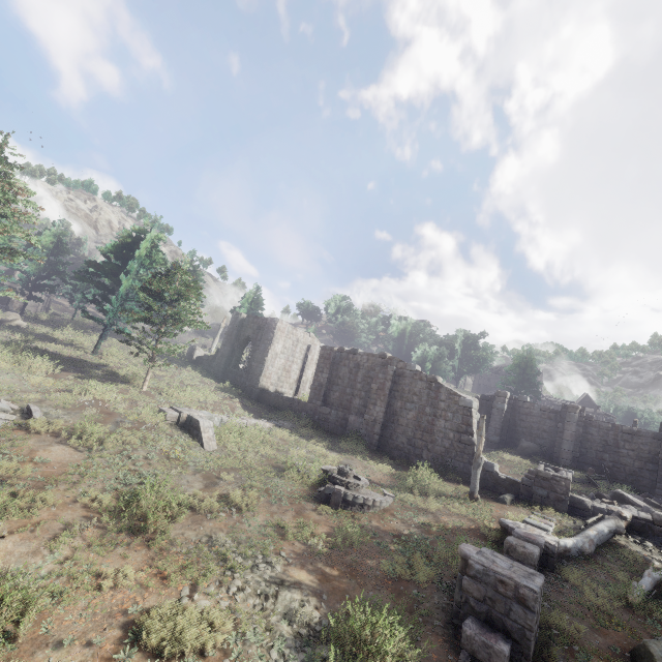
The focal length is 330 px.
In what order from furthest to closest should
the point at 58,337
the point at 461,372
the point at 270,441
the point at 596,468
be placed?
the point at 461,372, the point at 58,337, the point at 596,468, the point at 270,441

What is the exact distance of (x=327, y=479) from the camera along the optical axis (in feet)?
44.6

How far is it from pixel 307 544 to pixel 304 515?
5.41 ft

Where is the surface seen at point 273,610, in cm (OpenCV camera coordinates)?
(-117, 573, 677)

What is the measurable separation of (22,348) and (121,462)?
1328 cm

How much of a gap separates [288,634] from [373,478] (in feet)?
31.9

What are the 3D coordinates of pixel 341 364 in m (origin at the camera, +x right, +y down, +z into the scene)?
(0.77, 2.40, 23.59)

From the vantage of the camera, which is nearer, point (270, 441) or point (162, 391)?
point (270, 441)

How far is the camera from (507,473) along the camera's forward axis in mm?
18859

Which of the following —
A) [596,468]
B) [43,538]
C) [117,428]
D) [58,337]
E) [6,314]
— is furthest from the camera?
[6,314]

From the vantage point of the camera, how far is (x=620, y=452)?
2056cm

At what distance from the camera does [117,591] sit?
6.38 m

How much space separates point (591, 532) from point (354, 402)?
13.1 meters

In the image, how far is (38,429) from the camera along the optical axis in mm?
10594

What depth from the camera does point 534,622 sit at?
6.29m

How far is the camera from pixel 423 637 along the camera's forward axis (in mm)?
6797

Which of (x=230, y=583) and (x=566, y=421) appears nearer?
(x=230, y=583)

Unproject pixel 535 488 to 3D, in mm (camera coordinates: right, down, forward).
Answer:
(9113, 7037, 14766)

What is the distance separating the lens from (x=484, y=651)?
6211mm

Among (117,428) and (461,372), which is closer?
(117,428)

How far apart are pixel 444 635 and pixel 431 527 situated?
4730 millimetres

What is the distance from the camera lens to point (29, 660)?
4.87m

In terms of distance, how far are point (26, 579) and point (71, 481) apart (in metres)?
3.24
